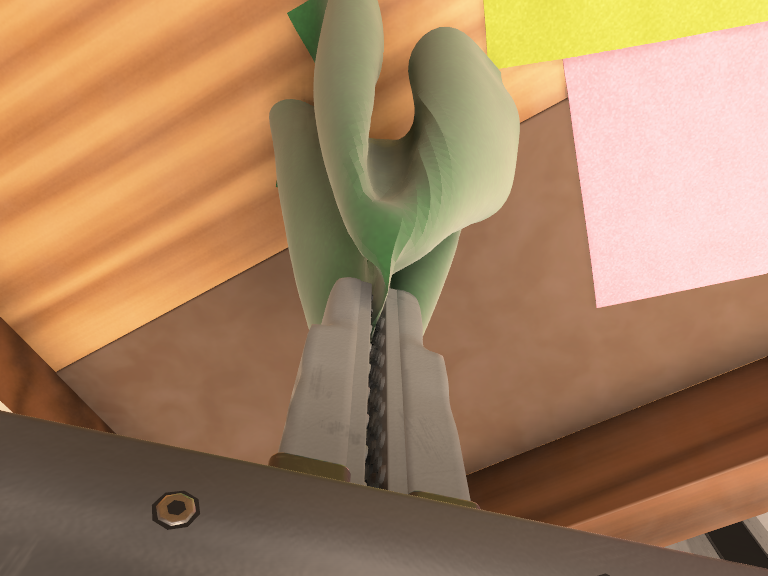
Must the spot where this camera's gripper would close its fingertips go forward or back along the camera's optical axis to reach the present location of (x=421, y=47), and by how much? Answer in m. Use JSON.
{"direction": "forward", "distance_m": 0.114}

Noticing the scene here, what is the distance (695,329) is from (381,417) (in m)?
0.42

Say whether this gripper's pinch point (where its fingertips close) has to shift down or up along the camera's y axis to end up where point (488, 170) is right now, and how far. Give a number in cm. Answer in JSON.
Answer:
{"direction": "up", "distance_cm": 5.1}

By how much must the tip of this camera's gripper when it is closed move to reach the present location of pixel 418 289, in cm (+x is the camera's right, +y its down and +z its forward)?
(1.7, -0.7, 4.0)

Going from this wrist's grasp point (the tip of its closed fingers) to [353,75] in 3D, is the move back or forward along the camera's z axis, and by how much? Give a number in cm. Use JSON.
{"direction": "forward", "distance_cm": 5.1}

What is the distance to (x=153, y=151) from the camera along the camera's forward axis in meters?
0.37

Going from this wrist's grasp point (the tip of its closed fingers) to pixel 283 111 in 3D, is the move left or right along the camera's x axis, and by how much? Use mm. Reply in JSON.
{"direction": "left", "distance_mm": 55}

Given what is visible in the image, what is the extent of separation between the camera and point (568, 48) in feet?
1.12

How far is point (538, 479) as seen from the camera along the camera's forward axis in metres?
0.46

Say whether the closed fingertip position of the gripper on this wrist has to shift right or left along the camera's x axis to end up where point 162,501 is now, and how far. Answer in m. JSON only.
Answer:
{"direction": "left", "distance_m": 0.019}

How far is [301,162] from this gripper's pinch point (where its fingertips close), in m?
0.11

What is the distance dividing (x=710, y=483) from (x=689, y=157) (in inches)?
9.46

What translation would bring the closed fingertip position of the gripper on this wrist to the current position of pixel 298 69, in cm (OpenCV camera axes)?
(-5.3, -15.3, 19.6)

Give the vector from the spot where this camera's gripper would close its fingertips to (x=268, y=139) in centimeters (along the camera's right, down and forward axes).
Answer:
(-7.7, -11.2, 21.6)

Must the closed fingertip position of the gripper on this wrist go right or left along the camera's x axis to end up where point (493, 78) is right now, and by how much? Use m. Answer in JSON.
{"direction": "right", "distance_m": 0.059}

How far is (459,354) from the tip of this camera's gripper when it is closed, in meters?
0.30

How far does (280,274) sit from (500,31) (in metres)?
0.23

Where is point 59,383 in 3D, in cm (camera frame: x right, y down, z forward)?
(-28.0, 8.2, 45.2)

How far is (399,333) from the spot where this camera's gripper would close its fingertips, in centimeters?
2.7

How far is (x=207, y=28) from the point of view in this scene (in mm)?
337
